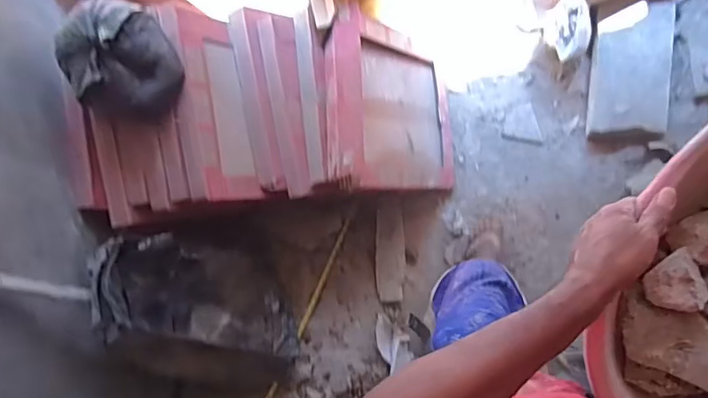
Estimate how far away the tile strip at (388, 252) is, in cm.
151.7
